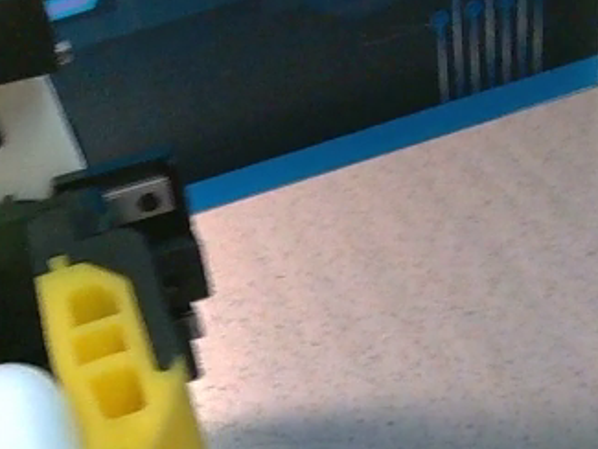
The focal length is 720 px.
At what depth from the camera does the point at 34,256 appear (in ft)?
0.54

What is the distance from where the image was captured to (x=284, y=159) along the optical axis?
78.0 centimetres

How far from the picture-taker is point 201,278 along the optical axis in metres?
0.20

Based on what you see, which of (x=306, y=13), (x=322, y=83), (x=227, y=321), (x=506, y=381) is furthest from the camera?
(x=322, y=83)

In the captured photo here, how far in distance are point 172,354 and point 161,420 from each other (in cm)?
1.5

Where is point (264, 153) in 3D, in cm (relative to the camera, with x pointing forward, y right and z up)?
(78.1, -3.9, 7.6)

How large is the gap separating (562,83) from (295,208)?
355 millimetres

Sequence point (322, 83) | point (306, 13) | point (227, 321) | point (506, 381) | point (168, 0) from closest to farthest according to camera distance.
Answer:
point (506, 381), point (227, 321), point (168, 0), point (306, 13), point (322, 83)

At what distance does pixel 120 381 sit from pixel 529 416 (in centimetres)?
36.9

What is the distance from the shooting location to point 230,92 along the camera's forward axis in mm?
731

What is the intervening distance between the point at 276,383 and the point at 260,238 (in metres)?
0.18

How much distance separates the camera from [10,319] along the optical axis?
0.18 m

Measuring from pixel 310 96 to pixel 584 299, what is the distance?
0.35 meters

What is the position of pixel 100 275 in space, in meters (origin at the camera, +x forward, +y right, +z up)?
(0.159, -0.045, -0.011)

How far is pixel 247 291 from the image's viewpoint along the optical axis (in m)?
0.60

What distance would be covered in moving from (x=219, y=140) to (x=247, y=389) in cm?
32.4

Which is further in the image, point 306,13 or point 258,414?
point 306,13

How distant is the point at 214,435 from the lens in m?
0.48

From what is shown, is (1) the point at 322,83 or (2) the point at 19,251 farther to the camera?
(1) the point at 322,83

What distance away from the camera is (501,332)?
20.30 inches

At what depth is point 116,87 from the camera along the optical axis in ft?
2.27

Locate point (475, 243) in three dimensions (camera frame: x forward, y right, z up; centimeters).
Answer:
(59.6, 14.3, -1.6)
